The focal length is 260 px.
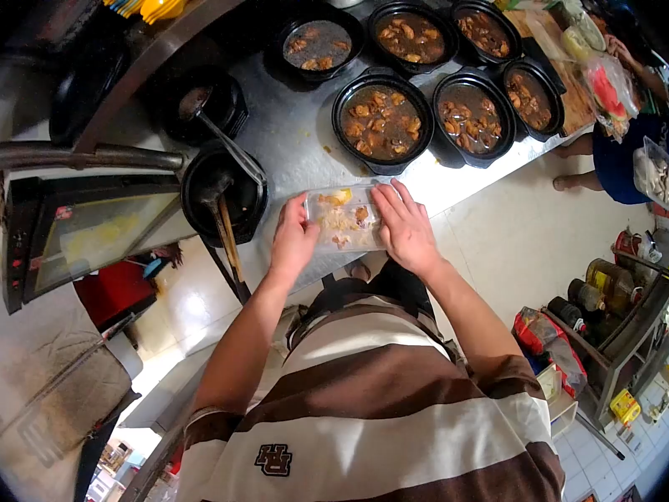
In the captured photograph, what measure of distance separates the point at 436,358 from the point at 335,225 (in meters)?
0.27

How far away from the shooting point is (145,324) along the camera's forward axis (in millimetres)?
1480

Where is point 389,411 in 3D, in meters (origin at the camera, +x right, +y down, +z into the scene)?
(0.060, 0.170, 0.231)

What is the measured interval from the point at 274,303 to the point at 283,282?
1.30 inches

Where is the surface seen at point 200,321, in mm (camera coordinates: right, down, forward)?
(-865, 447, 1455)

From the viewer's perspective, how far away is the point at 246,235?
478mm

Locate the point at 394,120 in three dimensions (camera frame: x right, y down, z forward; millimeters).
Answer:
(107, -234, 409)

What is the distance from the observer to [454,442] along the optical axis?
0.17 meters

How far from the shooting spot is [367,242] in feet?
1.43

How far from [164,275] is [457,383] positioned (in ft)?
5.51

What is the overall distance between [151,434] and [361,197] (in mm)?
1151

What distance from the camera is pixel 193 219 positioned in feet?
1.42

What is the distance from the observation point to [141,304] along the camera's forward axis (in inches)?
50.62

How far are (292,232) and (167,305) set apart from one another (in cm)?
156.4

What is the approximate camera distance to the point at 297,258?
0.38 metres

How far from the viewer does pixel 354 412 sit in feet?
0.75

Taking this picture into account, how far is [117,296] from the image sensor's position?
986 millimetres
